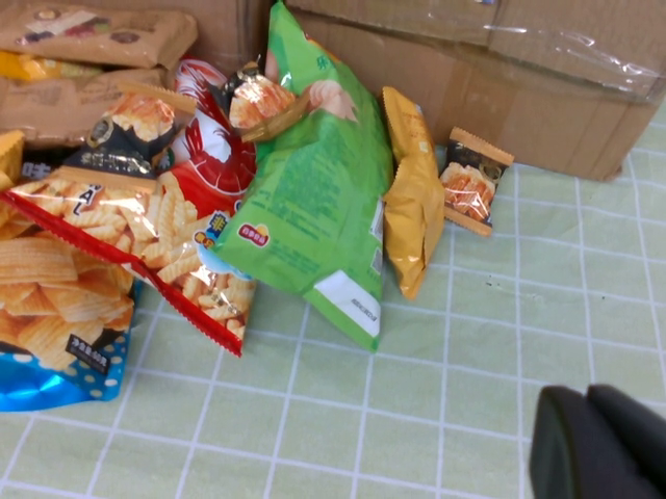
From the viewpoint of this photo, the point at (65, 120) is 39.5 cm away.
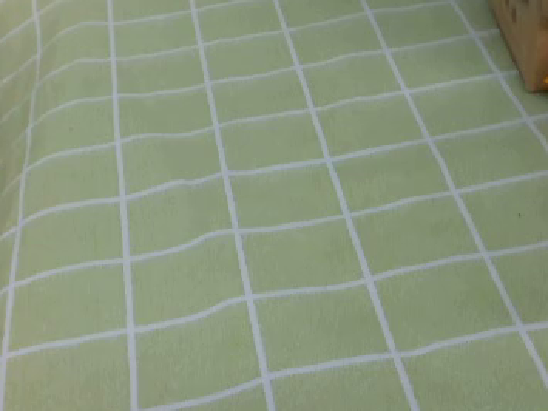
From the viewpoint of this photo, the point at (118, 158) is 46.1 cm away.
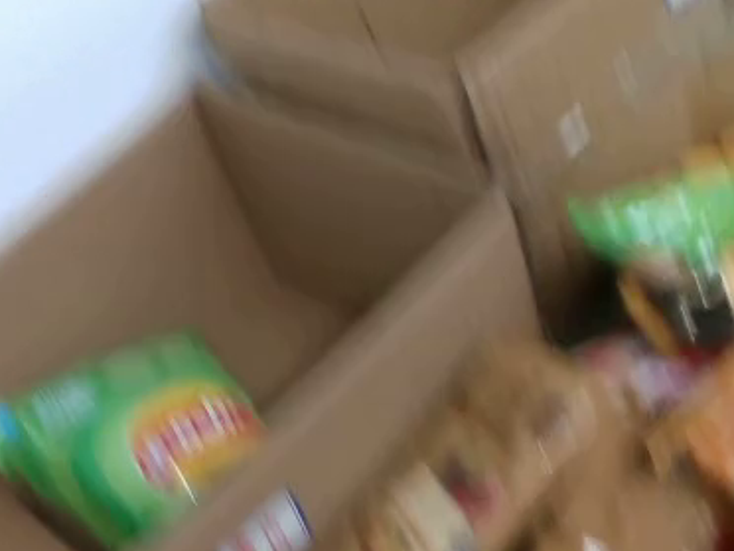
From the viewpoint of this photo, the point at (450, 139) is 47.6 cm away.
